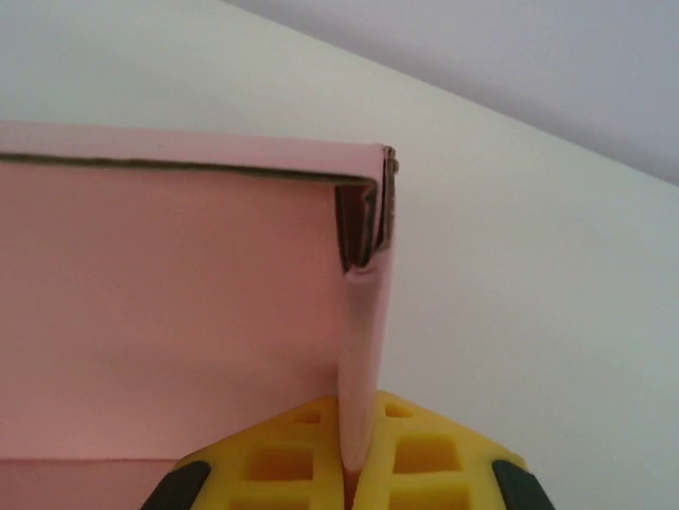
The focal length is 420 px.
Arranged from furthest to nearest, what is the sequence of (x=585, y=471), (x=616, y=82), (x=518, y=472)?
(x=616, y=82)
(x=585, y=471)
(x=518, y=472)

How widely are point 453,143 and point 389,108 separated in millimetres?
70

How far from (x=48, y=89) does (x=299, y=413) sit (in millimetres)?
368

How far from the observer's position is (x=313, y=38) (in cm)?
42.6

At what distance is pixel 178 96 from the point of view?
351 mm

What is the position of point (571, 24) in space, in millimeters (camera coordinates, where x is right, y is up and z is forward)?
(209, 208, 372)

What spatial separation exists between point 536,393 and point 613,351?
87 mm

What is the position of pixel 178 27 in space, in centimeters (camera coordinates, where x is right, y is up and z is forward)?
(-15.5, 21.7, 39.1)

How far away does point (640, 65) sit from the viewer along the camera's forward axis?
38.2 centimetres

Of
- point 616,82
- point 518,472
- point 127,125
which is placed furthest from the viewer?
point 616,82

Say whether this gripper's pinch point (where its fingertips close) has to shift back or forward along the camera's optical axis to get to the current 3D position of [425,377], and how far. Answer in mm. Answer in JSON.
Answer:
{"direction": "forward", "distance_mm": 188}

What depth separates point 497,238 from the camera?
1.161 feet

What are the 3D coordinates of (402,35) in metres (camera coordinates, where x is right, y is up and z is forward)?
(0.064, 0.228, 0.429)

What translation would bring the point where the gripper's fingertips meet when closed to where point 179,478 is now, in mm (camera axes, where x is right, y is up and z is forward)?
(-24, 4, -35)

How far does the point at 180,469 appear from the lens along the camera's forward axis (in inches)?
2.41

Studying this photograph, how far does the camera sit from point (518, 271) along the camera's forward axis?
0.342m

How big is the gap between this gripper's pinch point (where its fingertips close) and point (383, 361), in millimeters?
192

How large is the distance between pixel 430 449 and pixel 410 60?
0.449 metres

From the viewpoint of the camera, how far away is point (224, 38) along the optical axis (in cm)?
39.7

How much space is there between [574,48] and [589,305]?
24.1cm

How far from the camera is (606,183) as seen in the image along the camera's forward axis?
0.420 meters

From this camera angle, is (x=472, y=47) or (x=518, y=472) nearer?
(x=518, y=472)

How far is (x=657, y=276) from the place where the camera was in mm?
375

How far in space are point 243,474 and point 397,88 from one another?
0.414 metres

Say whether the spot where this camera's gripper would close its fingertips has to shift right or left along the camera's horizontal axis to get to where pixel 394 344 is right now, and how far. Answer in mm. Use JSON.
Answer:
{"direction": "right", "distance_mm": 36}

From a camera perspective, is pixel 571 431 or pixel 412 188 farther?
pixel 412 188
